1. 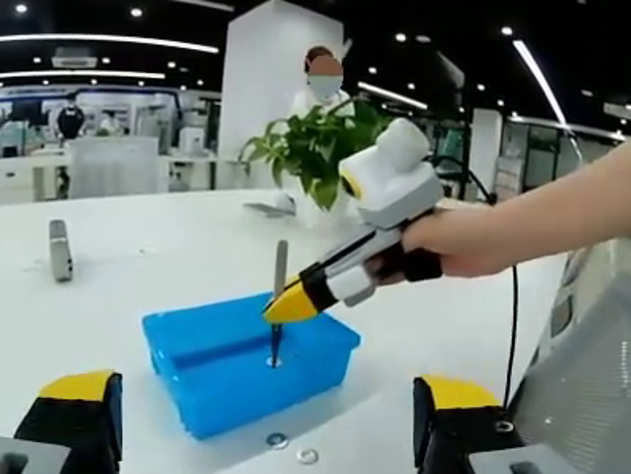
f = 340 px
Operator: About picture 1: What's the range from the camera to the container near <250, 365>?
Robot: About 315 mm
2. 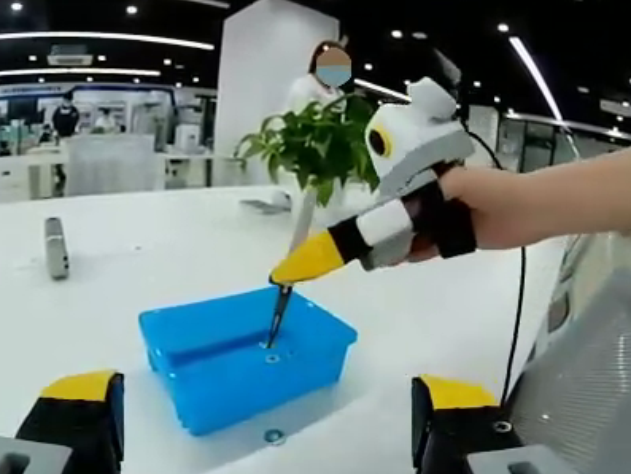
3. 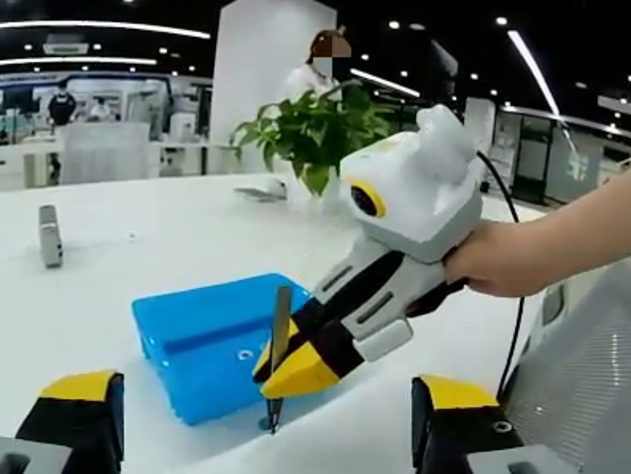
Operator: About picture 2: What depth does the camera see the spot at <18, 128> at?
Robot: About 3225 mm
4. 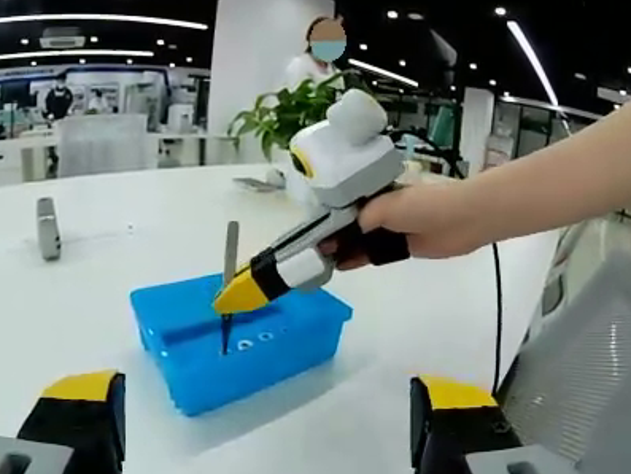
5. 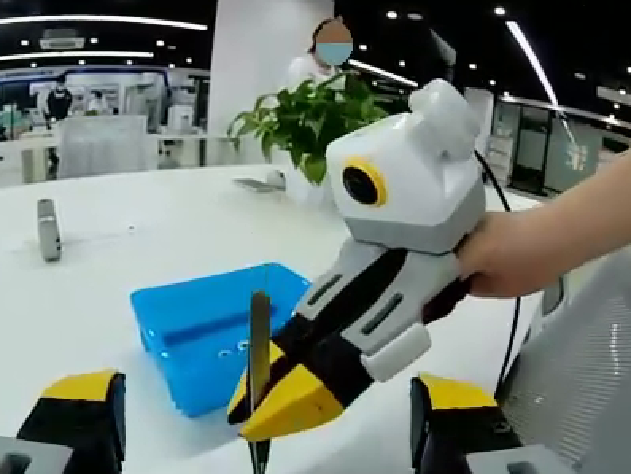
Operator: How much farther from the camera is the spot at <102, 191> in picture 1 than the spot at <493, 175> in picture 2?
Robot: 1187 mm
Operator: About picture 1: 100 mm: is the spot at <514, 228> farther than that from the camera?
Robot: Yes
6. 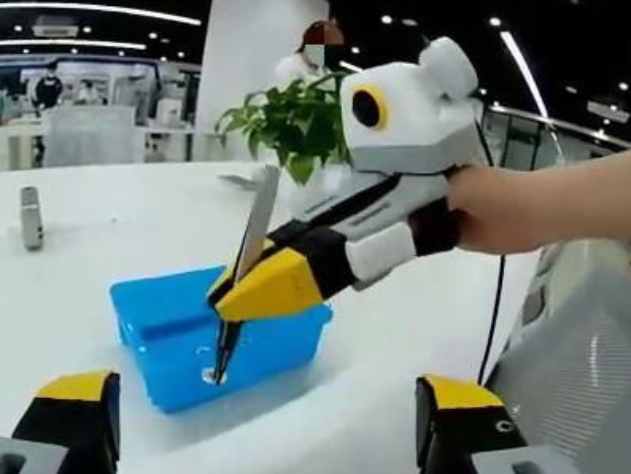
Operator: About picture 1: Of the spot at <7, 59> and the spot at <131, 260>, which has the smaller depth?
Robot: The spot at <131, 260>
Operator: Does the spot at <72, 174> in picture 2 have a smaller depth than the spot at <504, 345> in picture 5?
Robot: No
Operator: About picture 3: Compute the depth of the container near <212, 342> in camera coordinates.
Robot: About 313 mm
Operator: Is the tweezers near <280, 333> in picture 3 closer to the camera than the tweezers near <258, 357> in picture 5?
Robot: No
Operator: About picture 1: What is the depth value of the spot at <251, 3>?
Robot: About 2990 mm
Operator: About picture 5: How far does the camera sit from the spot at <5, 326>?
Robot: About 235 mm
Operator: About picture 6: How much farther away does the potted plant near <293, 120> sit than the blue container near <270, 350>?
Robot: About 448 mm
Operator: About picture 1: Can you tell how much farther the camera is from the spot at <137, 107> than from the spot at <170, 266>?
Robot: About 3772 mm
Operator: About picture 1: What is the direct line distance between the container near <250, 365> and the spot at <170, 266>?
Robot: About 287 mm
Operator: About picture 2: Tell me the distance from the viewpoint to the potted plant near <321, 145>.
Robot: About 714 mm
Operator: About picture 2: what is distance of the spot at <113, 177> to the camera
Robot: About 1439 mm
